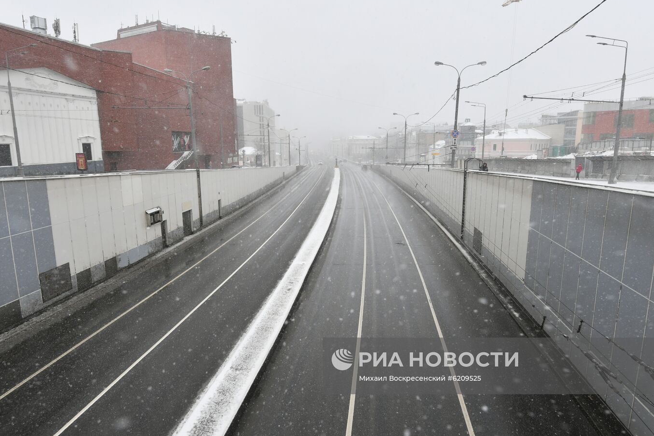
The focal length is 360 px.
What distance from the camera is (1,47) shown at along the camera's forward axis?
1106 inches

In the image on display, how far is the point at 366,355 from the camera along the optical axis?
31.5 feet

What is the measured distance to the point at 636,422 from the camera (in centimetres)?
678

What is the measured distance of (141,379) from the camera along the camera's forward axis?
8.54 meters

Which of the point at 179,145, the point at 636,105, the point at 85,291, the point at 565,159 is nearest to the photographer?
the point at 85,291

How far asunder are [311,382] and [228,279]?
800 centimetres

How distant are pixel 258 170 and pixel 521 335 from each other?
35506 millimetres

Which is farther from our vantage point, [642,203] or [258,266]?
[258,266]

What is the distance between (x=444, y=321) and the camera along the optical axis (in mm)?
11484

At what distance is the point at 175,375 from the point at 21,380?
3543 millimetres

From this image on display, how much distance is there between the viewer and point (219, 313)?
478 inches

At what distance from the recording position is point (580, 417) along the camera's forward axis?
7.42 metres

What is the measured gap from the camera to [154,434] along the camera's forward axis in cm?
687

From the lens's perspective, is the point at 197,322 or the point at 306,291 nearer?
the point at 197,322

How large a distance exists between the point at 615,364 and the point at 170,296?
43.6ft

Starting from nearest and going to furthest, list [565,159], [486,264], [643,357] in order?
[643,357] < [486,264] < [565,159]

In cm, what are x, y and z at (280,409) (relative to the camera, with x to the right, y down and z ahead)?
(-97, 401, 761)

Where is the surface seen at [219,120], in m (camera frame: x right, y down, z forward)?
(-17.65, -15.91, 59.36)

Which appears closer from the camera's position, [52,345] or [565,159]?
[52,345]

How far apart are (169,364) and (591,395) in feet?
32.4

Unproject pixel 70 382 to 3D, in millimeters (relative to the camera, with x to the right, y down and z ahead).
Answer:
(-6013, 3847, 8446)

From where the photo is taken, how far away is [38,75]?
103ft

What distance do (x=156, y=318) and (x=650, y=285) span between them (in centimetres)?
1253
